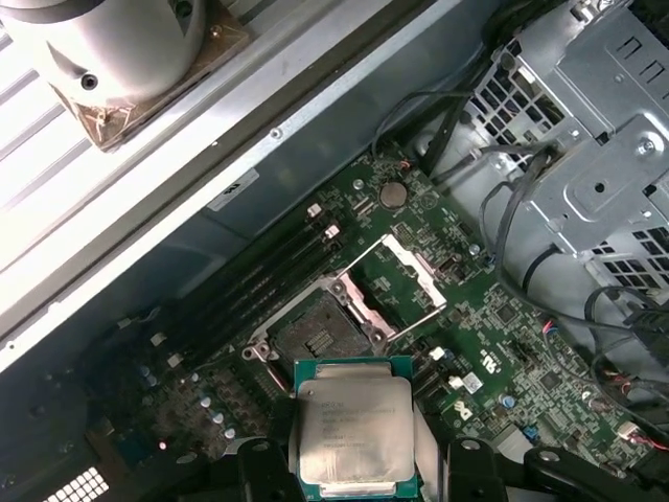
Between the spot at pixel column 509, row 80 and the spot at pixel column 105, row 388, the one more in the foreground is the spot at pixel column 509, row 80.
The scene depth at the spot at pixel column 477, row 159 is 33 centimeters.
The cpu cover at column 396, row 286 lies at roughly 31 centimeters from the camera.
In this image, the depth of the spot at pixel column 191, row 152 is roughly 35 centimeters.
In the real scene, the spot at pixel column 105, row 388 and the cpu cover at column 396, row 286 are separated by 23 centimeters, point to point.
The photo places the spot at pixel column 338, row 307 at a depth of 31 centimeters.
